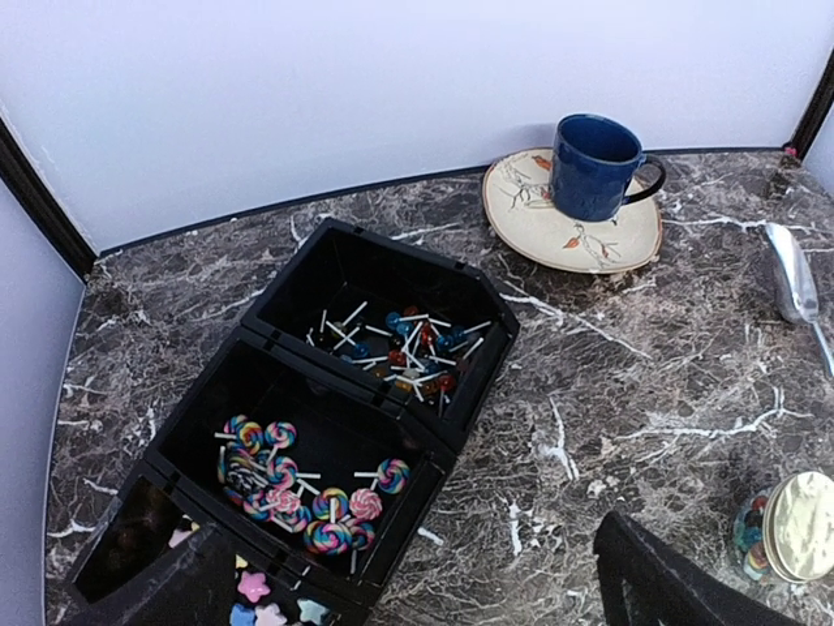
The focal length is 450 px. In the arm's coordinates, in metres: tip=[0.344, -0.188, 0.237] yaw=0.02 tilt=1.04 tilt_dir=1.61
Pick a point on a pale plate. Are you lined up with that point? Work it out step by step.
Pale plate: pixel (523, 214)
Spot straight below the gripper: (427, 581)
Error right in the picture: about 0.113 m
Error up in the picture: about 0.341 m
Picture right, in the arm's axes = (cos(yaw), sin(yaw)) = (cos(0.02), sin(0.02)) = (1.000, 0.020)
Picture up, in the arm's axes = (-sin(yaw), cos(yaw)) = (-0.020, 1.000)
Move = error right * picture right + error up * picture up = 0.113 * (1.000, 0.020) + 0.341 * (-0.020, 1.000) = (0.106, 0.343) m
Goal = tip + move = (0.344, -0.188) + (0.106, 0.343) = (0.450, 0.155) m
Length of the move = sqrt(0.106^2 + 0.343^2) = 0.359 m
Lined up (within 0.02 m)? 0.359 >= 0.02, so no
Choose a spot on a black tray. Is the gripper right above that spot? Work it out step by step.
Black tray: pixel (345, 266)
Spot straight below the gripper: (427, 581)
Error right in the picture: about -0.065 m
Error up in the picture: about 0.257 m
Picture right, in the arm's axes = (cos(yaw), sin(yaw)) = (cos(0.02), sin(0.02)) = (1.000, 0.020)
Picture up, in the arm's axes = (-sin(yaw), cos(yaw)) = (-0.020, 1.000)
Move = error right * picture right + error up * picture up = -0.065 * (1.000, 0.020) + 0.257 * (-0.020, 1.000) = (-0.070, 0.256) m
Goal = tip + move = (0.344, -0.188) + (-0.070, 0.256) = (0.274, 0.068) m
Length of the move = sqrt((-0.070)^2 + 0.256^2) = 0.265 m
Lined up (within 0.02 m)? 0.265 >= 0.02, so no
